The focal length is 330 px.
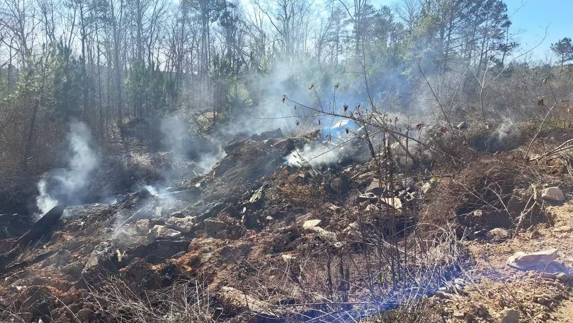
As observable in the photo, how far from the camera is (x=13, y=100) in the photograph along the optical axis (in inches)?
481

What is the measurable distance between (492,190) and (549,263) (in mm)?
1930

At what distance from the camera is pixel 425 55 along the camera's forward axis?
1909cm

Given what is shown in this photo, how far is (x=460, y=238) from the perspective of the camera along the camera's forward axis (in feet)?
14.2

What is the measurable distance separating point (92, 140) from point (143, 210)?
9.47 meters

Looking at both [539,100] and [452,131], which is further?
[452,131]

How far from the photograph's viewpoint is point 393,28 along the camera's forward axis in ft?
88.2

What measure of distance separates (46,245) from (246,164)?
5317 millimetres

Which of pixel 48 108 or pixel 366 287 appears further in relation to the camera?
pixel 48 108

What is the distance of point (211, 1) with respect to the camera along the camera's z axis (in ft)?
84.8

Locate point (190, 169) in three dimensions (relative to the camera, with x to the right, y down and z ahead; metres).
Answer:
(-3.94, 0.33, 13.57)

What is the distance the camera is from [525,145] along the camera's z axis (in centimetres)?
663

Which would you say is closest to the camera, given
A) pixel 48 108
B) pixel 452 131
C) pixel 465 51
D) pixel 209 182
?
pixel 452 131

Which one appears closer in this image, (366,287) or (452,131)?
(366,287)

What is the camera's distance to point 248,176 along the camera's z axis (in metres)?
9.72

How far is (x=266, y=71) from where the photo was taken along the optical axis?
878 inches

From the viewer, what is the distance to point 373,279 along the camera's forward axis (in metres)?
3.18

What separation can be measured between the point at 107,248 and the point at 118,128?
52.7 feet

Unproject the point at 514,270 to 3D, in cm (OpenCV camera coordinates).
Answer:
(219, 105, 318)

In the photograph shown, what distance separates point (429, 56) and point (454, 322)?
19212 mm

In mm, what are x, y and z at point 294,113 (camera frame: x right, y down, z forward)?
(449, -2565, 17827)

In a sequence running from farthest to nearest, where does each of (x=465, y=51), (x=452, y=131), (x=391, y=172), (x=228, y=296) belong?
(x=465, y=51) → (x=452, y=131) → (x=228, y=296) → (x=391, y=172)

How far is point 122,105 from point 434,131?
2014cm
